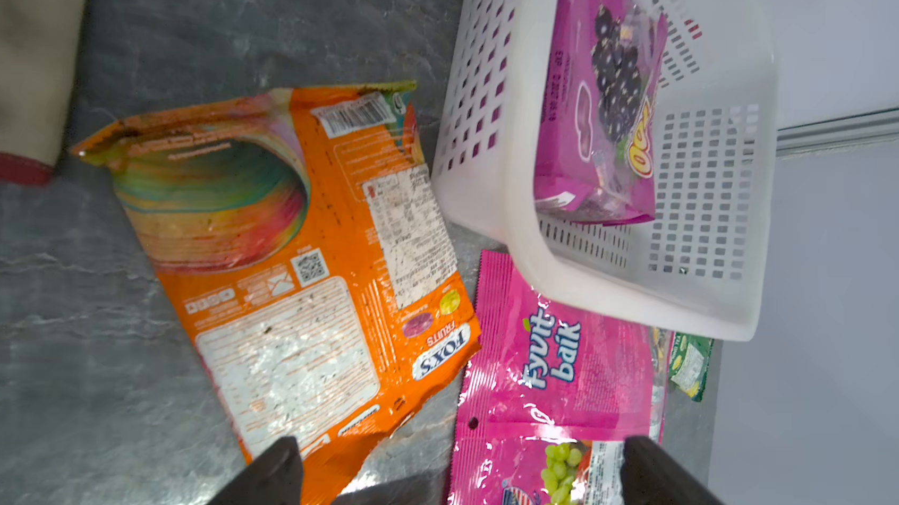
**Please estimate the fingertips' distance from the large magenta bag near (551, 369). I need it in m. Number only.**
0.185

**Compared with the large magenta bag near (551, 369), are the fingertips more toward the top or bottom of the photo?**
Bottom

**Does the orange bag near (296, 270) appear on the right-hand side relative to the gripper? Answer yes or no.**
No

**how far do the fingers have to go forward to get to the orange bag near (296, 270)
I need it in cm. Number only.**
6.3

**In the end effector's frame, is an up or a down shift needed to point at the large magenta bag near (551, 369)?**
down

